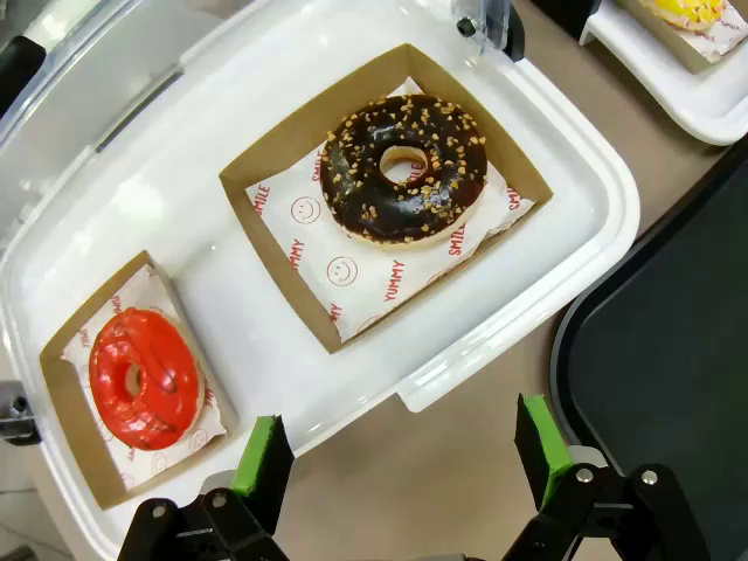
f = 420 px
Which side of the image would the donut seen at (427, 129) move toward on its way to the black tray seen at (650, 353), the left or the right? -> right
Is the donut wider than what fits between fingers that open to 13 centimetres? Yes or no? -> no
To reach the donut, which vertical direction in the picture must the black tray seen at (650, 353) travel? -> up
